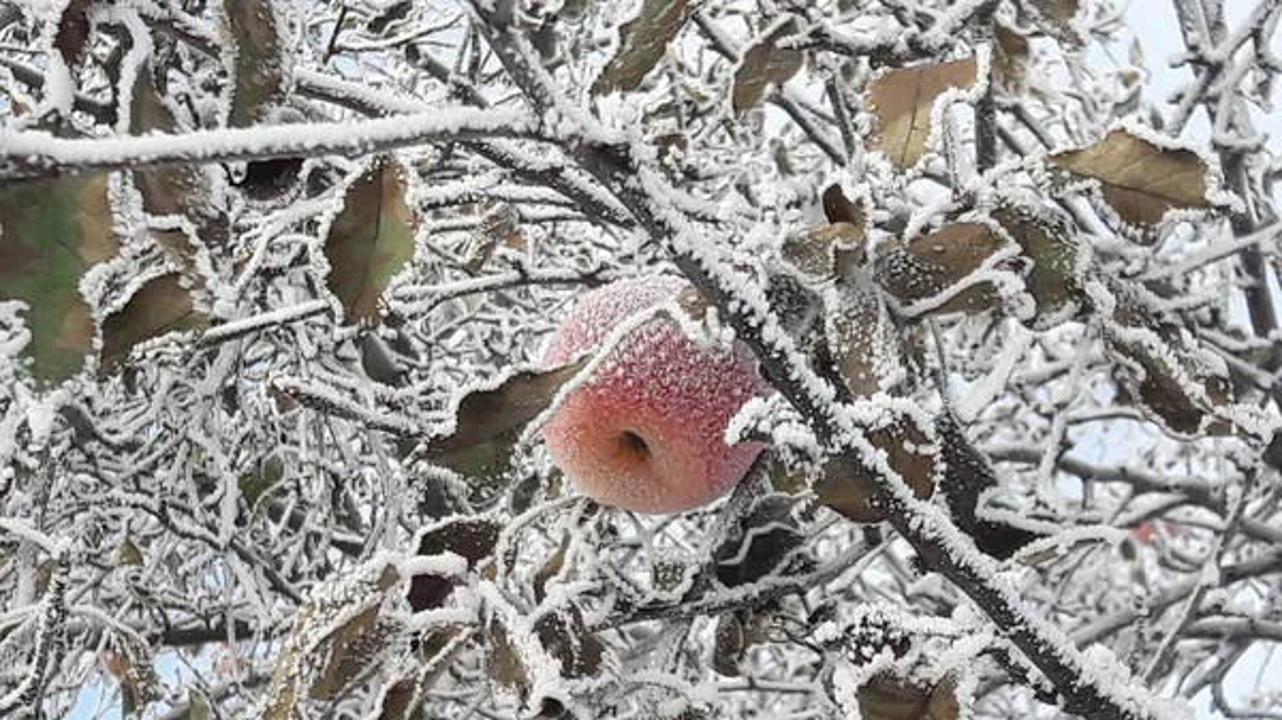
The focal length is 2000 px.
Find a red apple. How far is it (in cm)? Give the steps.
Location: (648, 407)
Edges: (607, 287), (686, 509)
Size in the image = √((686 - 607)² + (509 - 287)²) = 236 px
Real size ≈ 6.8 cm
Depth = focal length · real size / size in the image = 2000 · 6.8 / 236 = 57.6 cm
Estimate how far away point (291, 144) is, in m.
0.374
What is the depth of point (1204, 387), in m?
0.549
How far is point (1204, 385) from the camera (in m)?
0.551
